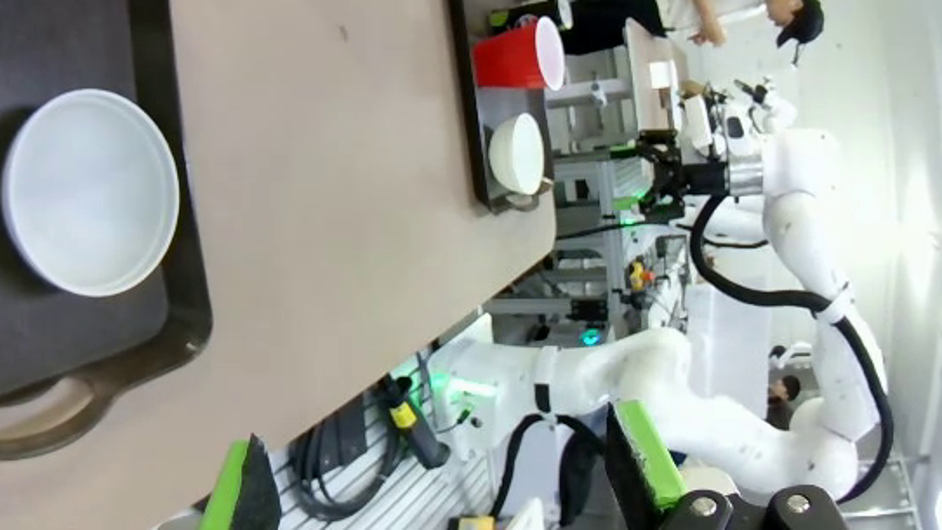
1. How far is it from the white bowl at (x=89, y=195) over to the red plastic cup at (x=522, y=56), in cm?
They're about 59.6 cm apart.
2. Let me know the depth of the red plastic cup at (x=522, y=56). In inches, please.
I'd estimate 31.6 in.
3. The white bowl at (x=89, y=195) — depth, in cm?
It's about 36.1 cm away.
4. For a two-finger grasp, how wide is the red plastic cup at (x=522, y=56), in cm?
Close to 7.9 cm.
